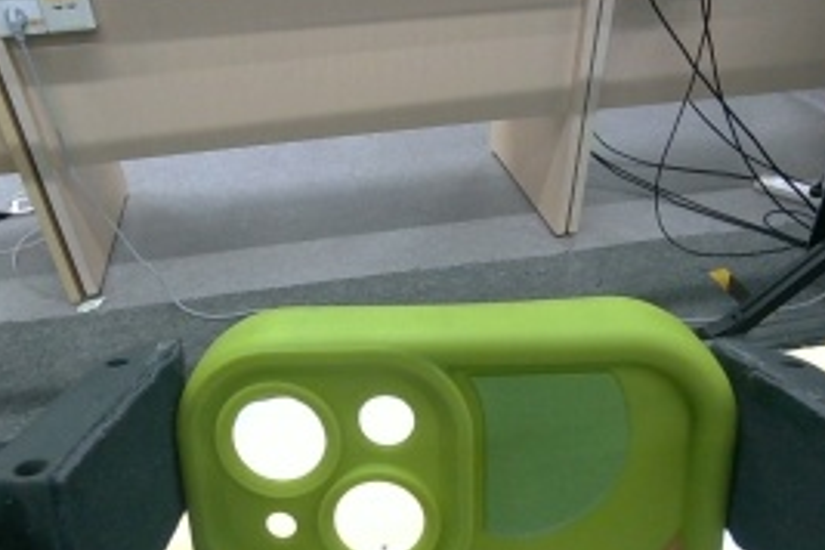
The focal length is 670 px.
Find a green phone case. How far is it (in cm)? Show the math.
Position in the image: (458, 458)
Endpoints: (190, 500), (724, 500)
Apparent size = 724 - 190 = 534 px
True size ≈ 7.1 cm
Distance from the camera = focal length * true size / apparent size = 670 * 7.1 / 534 = 8.9 cm
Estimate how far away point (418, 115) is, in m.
1.501
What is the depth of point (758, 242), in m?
1.630
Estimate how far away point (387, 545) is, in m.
0.090
